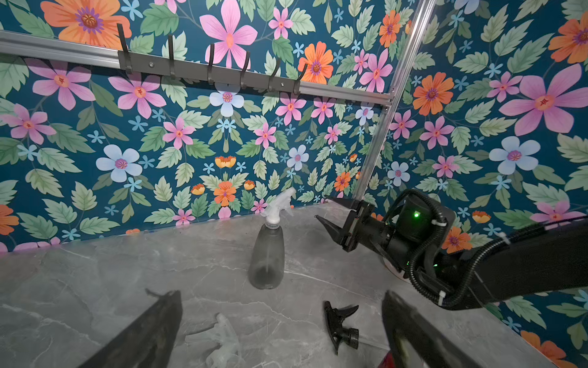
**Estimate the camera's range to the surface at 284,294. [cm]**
approx. 47.1 centimetres

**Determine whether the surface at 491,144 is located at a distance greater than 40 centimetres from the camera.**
yes

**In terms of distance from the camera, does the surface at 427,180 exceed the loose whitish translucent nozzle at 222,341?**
yes

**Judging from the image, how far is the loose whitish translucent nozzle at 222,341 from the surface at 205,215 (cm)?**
approx. 36.5 centimetres

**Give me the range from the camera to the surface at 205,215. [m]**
approx. 0.655 metres

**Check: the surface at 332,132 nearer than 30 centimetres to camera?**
no

